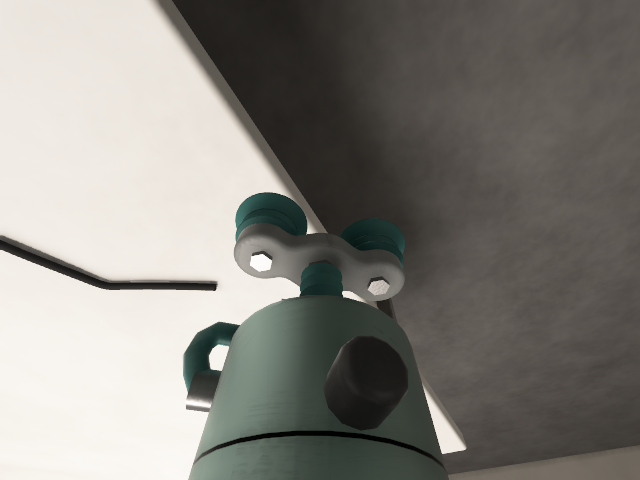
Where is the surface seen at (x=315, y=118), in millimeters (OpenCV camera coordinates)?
(-16, -434, 1014)

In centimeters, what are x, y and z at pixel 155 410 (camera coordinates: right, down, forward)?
(-42.3, 43.8, 73.0)

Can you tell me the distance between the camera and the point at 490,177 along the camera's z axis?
1133 mm

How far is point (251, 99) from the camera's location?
981mm

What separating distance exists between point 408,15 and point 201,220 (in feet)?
2.92

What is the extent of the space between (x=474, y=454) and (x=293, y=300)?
3735 millimetres

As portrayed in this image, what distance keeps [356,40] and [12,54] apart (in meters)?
0.85

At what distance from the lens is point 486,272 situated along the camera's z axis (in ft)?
4.66

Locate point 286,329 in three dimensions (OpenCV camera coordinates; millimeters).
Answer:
(-7, 19, 61)

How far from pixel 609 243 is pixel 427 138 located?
1049mm

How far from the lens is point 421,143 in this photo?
105.9 centimetres

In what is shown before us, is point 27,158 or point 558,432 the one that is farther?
point 558,432

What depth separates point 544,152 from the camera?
42.23 inches

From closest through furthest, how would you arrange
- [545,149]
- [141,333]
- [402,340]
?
1. [402,340]
2. [141,333]
3. [545,149]

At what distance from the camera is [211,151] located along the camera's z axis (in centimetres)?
34.1

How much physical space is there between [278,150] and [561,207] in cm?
120.7

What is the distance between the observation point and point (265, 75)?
0.94 m

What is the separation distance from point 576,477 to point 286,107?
4.02 meters

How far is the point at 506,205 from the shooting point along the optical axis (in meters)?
1.20

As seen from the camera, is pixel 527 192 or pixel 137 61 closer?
pixel 137 61

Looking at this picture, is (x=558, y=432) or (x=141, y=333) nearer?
(x=141, y=333)

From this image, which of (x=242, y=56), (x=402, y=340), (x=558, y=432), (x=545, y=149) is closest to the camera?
(x=402, y=340)

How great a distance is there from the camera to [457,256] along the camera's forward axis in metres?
1.36
